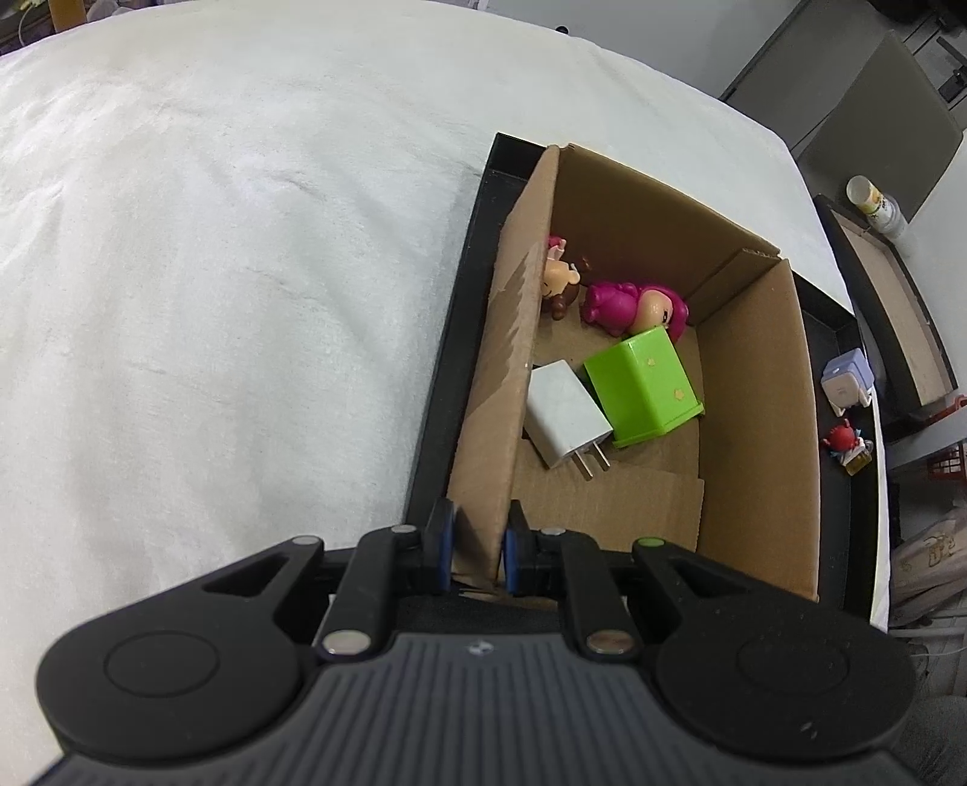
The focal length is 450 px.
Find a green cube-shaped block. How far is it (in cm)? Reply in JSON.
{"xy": [639, 380], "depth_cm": 19.4}
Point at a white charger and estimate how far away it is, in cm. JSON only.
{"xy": [565, 424], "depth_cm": 20.4}
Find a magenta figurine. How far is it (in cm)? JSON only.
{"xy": [622, 309], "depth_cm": 23.6}
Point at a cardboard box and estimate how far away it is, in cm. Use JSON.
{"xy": [730, 487], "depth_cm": 20.8}
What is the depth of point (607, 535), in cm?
20.1
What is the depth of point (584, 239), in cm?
22.7
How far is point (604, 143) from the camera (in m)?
0.34
